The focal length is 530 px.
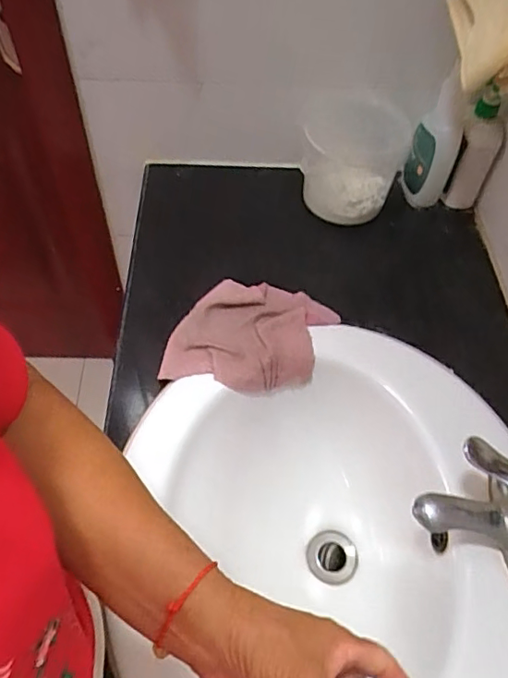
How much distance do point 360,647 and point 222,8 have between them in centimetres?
73.5

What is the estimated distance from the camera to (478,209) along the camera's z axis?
790 millimetres

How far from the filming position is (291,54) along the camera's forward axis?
0.712 meters

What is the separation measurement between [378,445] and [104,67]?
2.134 ft

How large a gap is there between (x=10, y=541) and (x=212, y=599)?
4.85 inches

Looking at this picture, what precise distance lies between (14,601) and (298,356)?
45.5cm

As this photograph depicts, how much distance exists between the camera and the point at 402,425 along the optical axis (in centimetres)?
62.6

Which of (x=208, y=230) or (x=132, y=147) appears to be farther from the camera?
(x=208, y=230)

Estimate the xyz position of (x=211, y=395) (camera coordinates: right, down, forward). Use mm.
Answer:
(-49, 67, 626)

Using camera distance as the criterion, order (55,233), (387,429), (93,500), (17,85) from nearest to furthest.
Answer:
(93,500) < (387,429) < (17,85) < (55,233)

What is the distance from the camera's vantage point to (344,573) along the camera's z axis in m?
0.645

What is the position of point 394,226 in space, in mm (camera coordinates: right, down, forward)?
(225, -180, 854)

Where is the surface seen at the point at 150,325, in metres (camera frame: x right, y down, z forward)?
(-0.225, -0.029, 1.158)

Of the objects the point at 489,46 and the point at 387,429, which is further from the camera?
the point at 387,429

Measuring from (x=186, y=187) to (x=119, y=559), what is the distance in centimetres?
70.3

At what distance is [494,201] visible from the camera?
2.515 feet

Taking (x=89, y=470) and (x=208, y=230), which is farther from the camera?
(x=208, y=230)

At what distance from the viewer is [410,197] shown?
824 mm

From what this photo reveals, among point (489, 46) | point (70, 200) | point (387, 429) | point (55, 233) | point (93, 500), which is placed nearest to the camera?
point (93, 500)

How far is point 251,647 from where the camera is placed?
0.978 feet

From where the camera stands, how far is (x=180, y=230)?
98.7 centimetres

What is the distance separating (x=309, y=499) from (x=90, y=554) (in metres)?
0.392

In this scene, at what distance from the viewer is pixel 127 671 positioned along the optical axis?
464 millimetres
